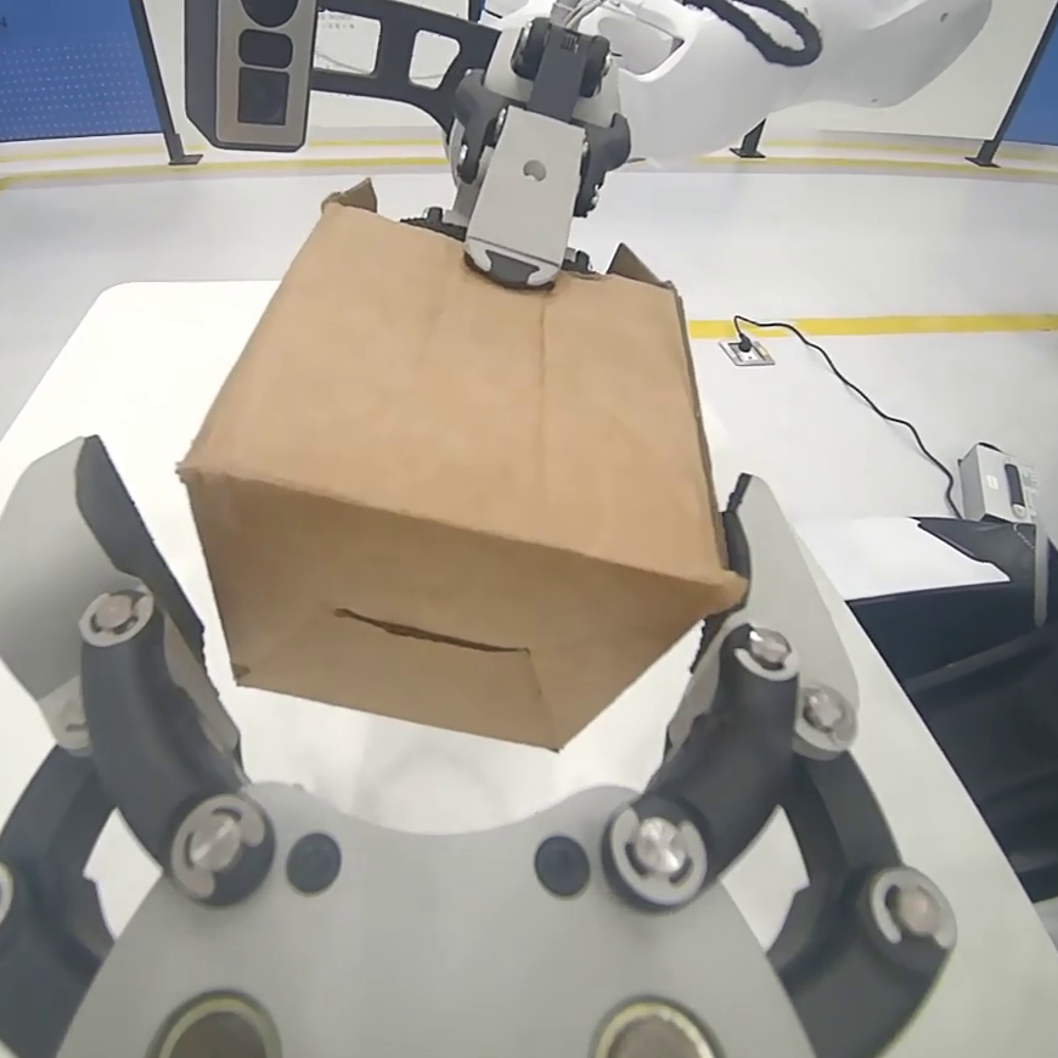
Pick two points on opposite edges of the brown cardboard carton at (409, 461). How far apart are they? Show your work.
Physical size ≈ 8.3 cm
Endpoints: (211, 411), (720, 540)
Size in the image = √((720 − 211)² + (540 − 411)²) = 525 px
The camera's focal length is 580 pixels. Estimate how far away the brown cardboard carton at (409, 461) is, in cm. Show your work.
Distance = focal length × physical size ÷ size in the image = 580 × 8.3 ÷ 525 = 9.2 cm
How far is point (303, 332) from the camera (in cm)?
10.2
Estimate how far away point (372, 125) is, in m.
2.841
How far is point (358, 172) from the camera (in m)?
2.706
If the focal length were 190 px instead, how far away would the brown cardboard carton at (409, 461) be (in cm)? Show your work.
Distance = focal length × physical size ÷ size in the image = 190 × 8.3 ÷ 525 = 3.0 cm
